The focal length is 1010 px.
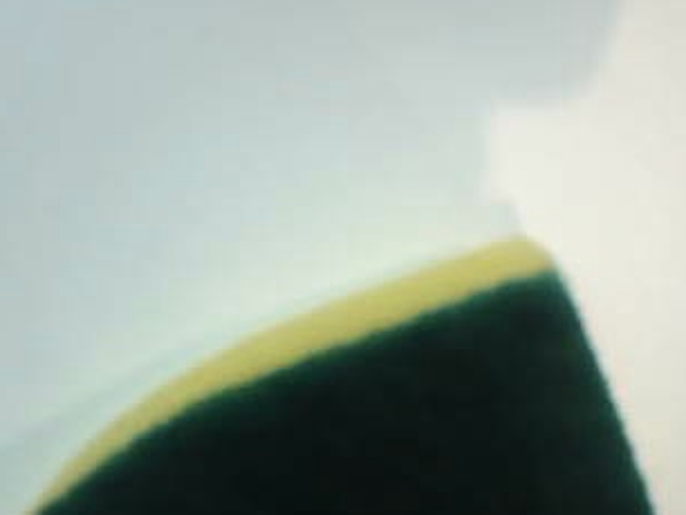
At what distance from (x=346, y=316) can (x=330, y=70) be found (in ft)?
0.083

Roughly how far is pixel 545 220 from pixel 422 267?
0.050 ft

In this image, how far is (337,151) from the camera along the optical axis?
106 mm

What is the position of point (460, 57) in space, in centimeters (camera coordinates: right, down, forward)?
(1.3, -2.1, 11.0)

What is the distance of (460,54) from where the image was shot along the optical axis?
0.110 meters

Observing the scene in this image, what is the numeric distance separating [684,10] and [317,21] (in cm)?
4.3

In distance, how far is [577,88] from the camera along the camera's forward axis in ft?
0.372

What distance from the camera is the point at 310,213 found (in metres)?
0.105

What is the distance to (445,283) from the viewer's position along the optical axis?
108mm

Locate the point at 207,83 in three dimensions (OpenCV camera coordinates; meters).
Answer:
(-0.013, -0.017, 0.103)

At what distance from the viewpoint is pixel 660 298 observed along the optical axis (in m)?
0.115

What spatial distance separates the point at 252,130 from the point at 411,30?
2.0 cm

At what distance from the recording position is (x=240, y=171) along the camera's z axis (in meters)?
0.104

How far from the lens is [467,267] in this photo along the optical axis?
0.358 ft

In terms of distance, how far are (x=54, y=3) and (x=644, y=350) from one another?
2.82 inches

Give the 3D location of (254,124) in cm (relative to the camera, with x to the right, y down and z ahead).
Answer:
(-0.9, -1.3, 10.4)

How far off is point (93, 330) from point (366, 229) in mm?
29

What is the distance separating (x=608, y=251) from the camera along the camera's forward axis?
114mm
